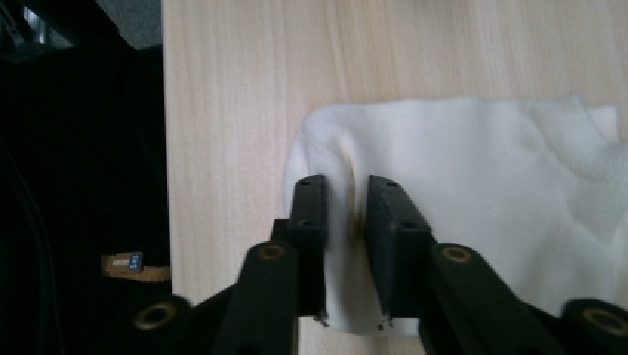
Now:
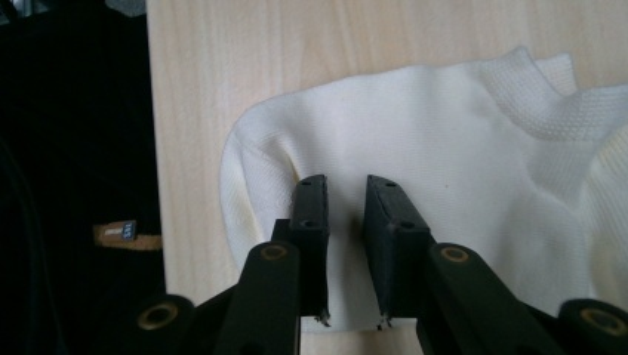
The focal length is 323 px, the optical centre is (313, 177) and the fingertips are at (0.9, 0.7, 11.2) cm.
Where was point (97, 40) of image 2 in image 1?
[112, 78]
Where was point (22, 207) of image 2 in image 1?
[36, 240]
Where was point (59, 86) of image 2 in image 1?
[74, 121]
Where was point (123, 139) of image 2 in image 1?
[133, 173]
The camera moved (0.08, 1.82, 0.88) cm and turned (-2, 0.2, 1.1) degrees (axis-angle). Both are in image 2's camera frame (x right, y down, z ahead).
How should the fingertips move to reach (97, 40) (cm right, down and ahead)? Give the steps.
Match in image 1: (112, 78)
Lens distortion: small
Corrected for the turn = (112, 78) rotated by (2, -0.2, -1.1) degrees = (106, 69)
Shift in y = 69 − 40 = 29 px
Pixels from centre = 69 − 177 = -108 px
Depth = (focal length × move down − pixels from centre × move ahead) / shift = (323 × 1.82 − (-108) × 0.88) / 29 = (587.86 − (-95.04)) / 29 = 682.9 / 29 = 23.5 cm
Right of the camera ≈ -15.9 cm
Down from the camera ≈ -10.1 cm
From the fingertips = (right, down, depth) − fingertips = (-15.9, -10.1, 23.5) − (0.9, 0.7, 11.2) = (-16.8, -10.8, 12.3) cm
Would closing now pinch that exact spot? no
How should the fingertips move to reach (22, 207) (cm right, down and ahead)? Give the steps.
Match in image 1: (36, 240)
Lens distortion: small
Corrected for the turn = (36, 240) rotated by (2, -0.2, -1.1) degrees = (37, 234)
Shift in y = 234 − 207 = 27 px
Pixels from centre = 234 − 177 = 57 px
Depth = (focal length × move down − pixels from centre × move ahead) / shift = (323 × 1.82 − 57 × 0.88) / 27 = (587.86 − 50.16) / 27 = 537.7 / 27 = 19.9 cm
Right of the camera ≈ -18.1 cm
Down from the camera ≈ 1.9 cm
From the fingertips = (right, down, depth) − fingertips = (-18.1, 1.9, 19.9) − (0.9, 0.7, 11.2) = (-19.0, 1.2, 8.7) cm
Would closing now pinch that exact spot? no
